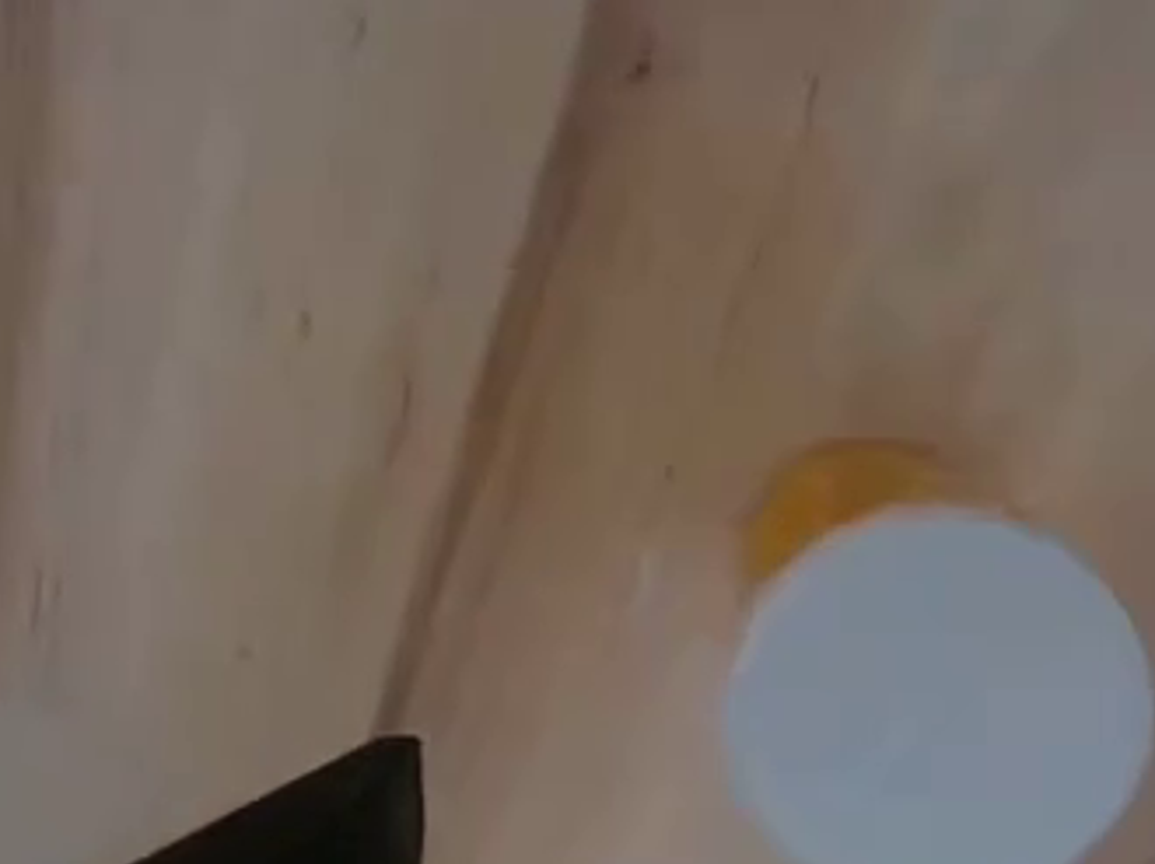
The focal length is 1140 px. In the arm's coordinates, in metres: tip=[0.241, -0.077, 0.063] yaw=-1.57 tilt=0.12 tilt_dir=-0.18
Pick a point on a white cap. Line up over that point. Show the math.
White cap: at (936, 701)
Spot straight below the gripper: (809, 759)
Offset right in the image ≈ 0.013 m
Offset up in the image ≈ 0.007 m
Image right, in the arm's axes = (cos(yaw), sin(yaw)) = (cos(-1.57), sin(-1.57)) = (0.001, -1.000)
Image up, in the arm's axes = (-sin(yaw), cos(yaw)) = (1.000, 0.001)
Move = offset right × image right + offset up × image up = 0.013 × (0.001, -1.000) + 0.007 × (1.000, 0.001) = (0.007, -0.013) m
Goal = tip + move = (0.241, -0.077) + (0.007, -0.013) = (0.248, -0.090) m
Distance to move = √(0.007² + (-0.013)²) = 0.015 m
Lined up before moving (within 0.02 m)? 0.015 < 0.02, so yes
